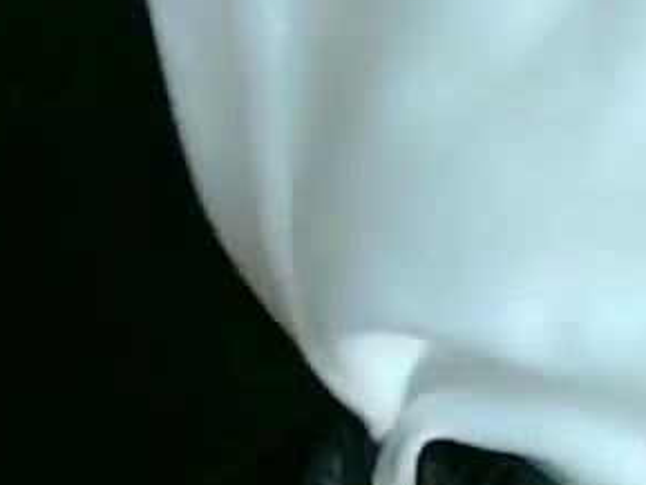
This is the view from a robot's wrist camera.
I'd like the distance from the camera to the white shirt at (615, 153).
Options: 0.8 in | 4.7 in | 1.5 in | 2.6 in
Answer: 4.7 in
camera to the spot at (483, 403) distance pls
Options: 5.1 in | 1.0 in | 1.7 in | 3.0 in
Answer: 5.1 in
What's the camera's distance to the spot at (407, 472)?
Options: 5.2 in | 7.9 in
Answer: 5.2 in
